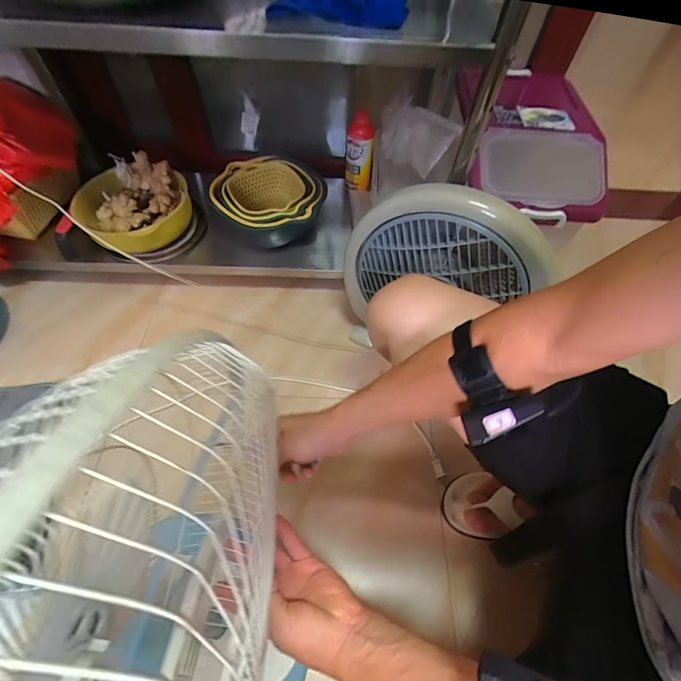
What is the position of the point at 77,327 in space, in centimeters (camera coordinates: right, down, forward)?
(-57.3, -2.8, 78.3)

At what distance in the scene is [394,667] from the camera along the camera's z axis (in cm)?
29.7

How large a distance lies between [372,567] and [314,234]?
0.673m

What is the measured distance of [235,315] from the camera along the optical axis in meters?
0.820

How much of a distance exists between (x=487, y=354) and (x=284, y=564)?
30.4cm

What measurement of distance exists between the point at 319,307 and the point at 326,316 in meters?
0.030

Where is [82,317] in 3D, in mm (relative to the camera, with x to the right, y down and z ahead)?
(-573, -52, 800)

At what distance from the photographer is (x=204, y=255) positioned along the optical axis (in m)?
0.950

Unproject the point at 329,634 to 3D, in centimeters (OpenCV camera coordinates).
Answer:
(-1.0, 26.5, 32.4)

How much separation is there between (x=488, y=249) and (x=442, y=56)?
29.1 cm

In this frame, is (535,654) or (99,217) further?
(99,217)

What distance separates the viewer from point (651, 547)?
307 millimetres

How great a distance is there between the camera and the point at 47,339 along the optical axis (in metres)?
0.772

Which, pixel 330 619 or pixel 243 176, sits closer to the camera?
pixel 330 619

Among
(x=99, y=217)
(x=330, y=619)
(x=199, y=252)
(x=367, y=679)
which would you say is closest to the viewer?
(x=367, y=679)

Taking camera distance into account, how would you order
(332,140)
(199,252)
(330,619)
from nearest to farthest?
(330,619)
(199,252)
(332,140)

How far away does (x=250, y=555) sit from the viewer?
24.2cm

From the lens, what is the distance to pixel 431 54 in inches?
19.33

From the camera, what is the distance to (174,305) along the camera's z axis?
824mm

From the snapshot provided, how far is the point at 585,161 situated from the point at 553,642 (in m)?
0.744

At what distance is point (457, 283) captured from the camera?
0.567 metres

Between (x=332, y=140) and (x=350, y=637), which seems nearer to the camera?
(x=350, y=637)

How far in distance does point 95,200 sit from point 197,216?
218 mm
